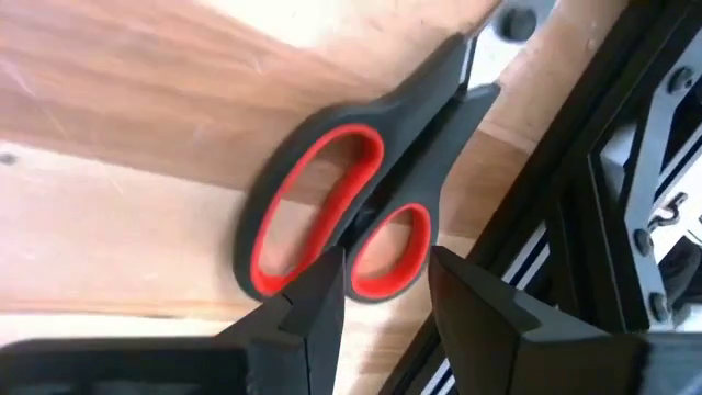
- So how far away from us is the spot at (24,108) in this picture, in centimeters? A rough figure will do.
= 8
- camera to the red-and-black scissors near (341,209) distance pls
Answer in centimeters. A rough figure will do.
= 12
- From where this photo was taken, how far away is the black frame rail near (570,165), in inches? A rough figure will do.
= 6
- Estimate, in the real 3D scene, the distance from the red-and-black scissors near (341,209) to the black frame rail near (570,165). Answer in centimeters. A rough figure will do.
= 9
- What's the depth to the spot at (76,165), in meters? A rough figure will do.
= 0.09
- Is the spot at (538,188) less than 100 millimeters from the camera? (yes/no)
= no
